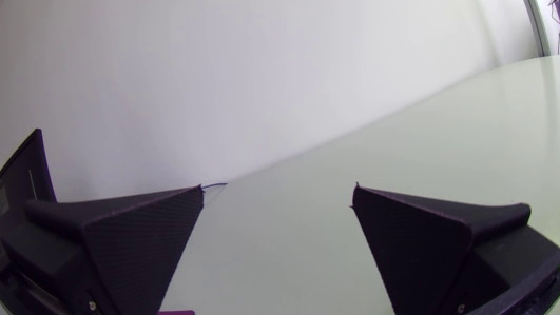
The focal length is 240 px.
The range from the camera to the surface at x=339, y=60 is 705 millimetres.
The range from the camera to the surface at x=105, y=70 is 702 millimetres.
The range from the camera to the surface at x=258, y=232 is 464 millimetres.
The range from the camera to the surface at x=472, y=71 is 690 millimetres.
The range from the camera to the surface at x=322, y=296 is 258 millimetres.
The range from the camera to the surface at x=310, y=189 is 544 millimetres.
